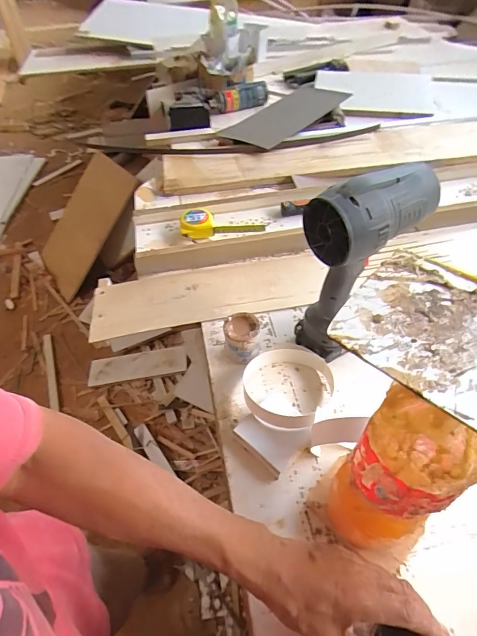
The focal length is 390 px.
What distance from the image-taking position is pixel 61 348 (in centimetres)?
165.4

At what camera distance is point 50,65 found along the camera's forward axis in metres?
1.953

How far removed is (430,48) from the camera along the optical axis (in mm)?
1606

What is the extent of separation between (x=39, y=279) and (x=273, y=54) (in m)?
1.440

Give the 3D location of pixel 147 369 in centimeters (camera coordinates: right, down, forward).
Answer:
(-35.4, 20.0, 150.4)

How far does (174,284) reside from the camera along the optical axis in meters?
0.710

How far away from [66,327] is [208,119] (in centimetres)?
107.2

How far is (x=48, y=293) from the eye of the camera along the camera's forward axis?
73.10 inches

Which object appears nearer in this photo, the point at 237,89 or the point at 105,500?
the point at 105,500

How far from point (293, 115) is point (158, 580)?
1.380 m

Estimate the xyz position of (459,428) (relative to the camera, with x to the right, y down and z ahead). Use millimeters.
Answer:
(118, 59, 208)

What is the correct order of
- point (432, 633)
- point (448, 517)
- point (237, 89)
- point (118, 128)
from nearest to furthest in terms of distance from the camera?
point (432, 633) < point (448, 517) < point (237, 89) < point (118, 128)

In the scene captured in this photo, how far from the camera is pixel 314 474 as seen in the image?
47.5 cm

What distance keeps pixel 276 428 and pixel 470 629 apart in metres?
0.265

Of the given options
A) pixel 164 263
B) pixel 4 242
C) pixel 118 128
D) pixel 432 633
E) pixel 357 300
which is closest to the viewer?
pixel 357 300

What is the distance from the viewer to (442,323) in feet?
0.676

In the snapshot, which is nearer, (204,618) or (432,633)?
(432,633)

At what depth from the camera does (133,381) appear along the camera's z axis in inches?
58.84

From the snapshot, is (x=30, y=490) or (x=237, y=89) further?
(x=237, y=89)

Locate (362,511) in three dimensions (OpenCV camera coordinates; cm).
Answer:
(10.8, 16.9, 33.9)

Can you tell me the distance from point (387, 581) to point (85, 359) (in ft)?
4.850

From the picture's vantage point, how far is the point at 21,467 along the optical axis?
11.25 inches

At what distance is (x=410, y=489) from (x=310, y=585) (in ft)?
0.386
